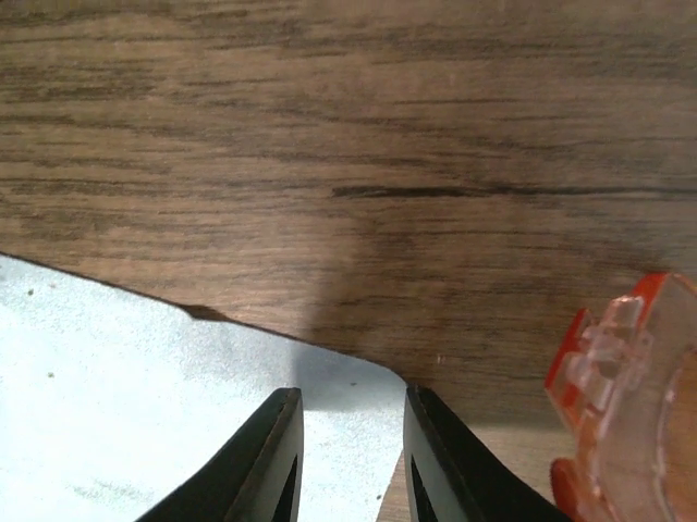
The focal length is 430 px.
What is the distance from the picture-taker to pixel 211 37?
2.95 inches

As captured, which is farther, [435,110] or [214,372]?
[214,372]

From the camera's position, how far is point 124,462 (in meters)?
0.119

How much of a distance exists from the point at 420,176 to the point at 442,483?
52 mm

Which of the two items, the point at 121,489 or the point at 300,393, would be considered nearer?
the point at 300,393

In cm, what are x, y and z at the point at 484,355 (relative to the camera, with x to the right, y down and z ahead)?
(2.9, 2.0, 8.9)

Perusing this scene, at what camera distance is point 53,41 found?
0.080 meters

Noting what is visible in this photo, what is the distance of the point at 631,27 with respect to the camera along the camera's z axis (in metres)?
0.065

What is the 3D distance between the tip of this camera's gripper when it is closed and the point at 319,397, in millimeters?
9

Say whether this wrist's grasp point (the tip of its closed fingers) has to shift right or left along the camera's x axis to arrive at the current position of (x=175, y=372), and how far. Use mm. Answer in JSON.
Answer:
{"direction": "left", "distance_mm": 43}

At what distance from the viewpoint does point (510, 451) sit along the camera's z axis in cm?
9.6

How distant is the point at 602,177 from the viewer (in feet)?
0.239

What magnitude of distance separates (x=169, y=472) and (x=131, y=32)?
109 mm

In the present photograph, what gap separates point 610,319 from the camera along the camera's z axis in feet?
0.254

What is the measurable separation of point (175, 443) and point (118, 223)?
61 mm

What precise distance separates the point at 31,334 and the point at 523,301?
0.118m

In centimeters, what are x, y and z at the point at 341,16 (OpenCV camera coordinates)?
(-0.1, -4.1, 7.0)

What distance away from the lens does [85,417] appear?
115mm

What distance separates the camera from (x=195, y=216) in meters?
0.088

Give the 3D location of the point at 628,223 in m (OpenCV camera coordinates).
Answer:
(0.050, -0.007, 0.075)

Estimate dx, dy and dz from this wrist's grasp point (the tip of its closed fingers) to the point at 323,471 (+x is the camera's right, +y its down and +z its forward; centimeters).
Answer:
(-0.7, 1.9, 1.2)

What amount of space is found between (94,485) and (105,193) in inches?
3.61

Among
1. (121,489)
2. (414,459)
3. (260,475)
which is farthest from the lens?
(121,489)

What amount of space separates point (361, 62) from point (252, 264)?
0.147 feet

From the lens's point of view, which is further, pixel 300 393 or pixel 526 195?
pixel 300 393

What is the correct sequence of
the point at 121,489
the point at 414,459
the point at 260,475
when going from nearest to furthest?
the point at 260,475, the point at 414,459, the point at 121,489

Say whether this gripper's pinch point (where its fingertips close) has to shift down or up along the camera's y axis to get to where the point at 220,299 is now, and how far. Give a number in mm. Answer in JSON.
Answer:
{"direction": "up", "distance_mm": 26}
